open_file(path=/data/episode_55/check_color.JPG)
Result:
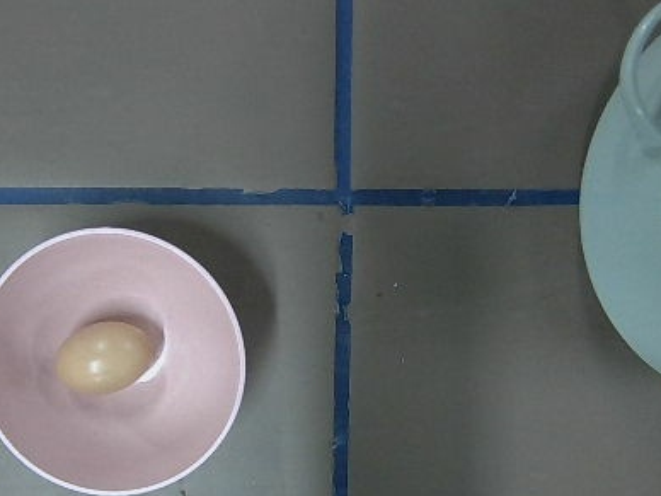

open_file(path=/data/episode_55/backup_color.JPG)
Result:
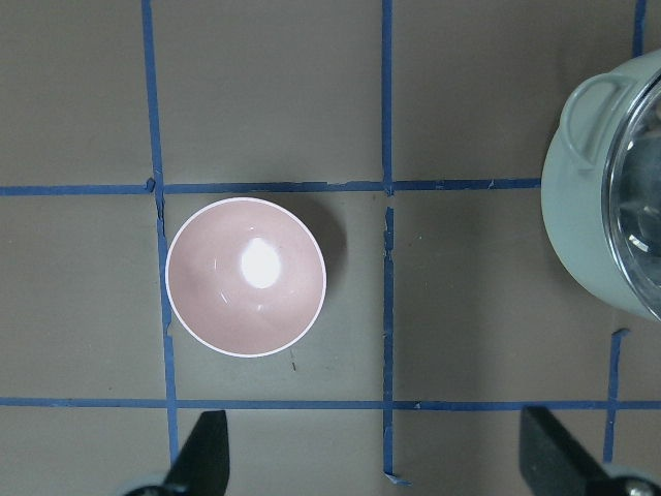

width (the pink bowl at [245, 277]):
0.15m
